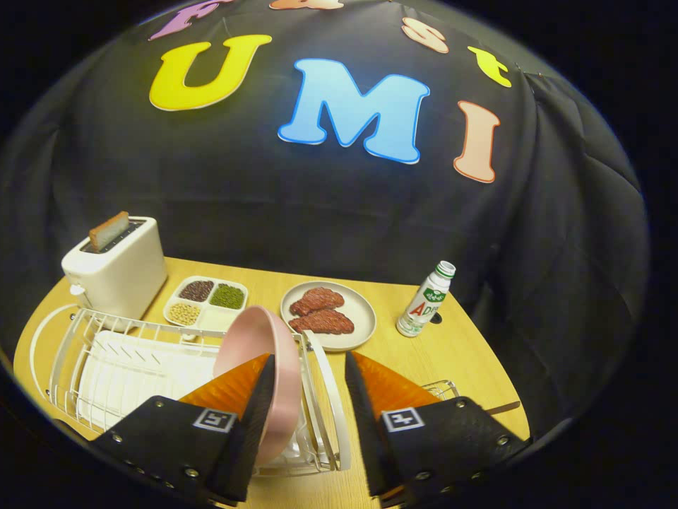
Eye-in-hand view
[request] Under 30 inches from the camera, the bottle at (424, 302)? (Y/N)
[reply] Y
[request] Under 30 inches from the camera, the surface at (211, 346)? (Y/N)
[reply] Y
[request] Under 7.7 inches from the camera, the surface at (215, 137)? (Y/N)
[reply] N
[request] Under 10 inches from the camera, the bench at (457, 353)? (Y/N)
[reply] N
